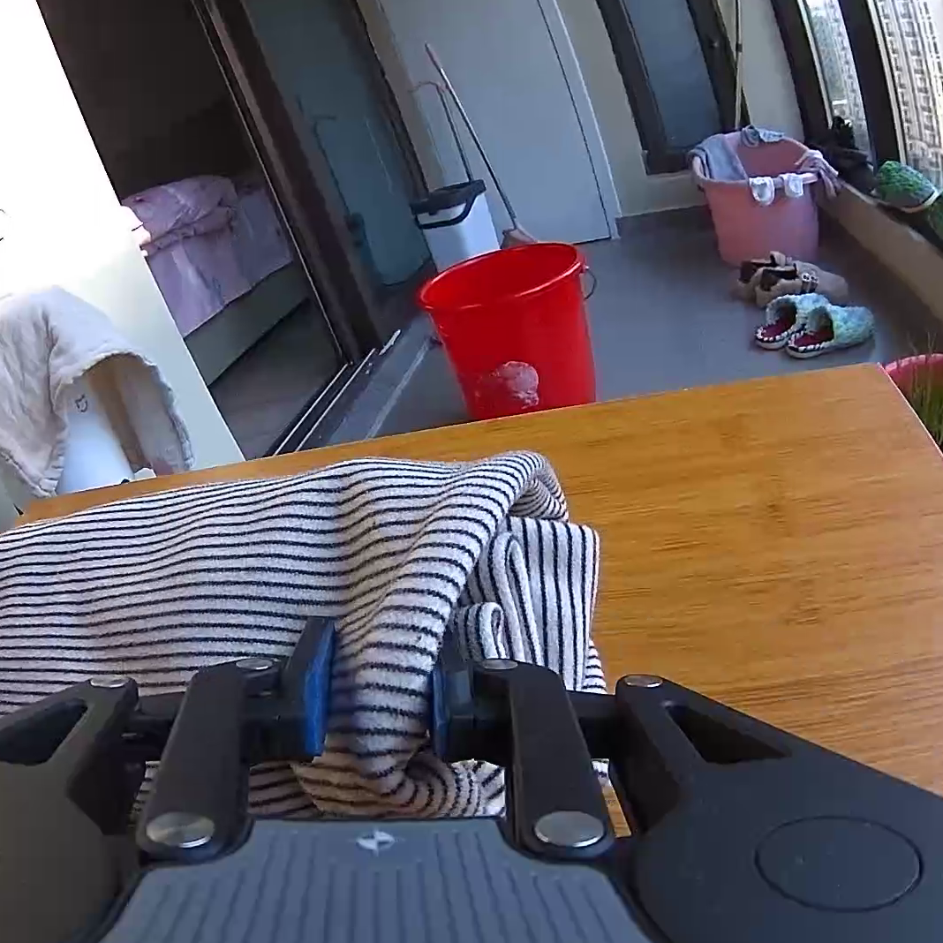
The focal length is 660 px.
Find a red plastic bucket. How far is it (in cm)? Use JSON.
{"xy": [509, 339], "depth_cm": 114.3}
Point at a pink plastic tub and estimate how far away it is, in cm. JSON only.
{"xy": [769, 232], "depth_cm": 147.7}
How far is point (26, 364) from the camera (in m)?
0.487
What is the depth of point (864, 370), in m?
0.252
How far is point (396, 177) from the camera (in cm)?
227.7
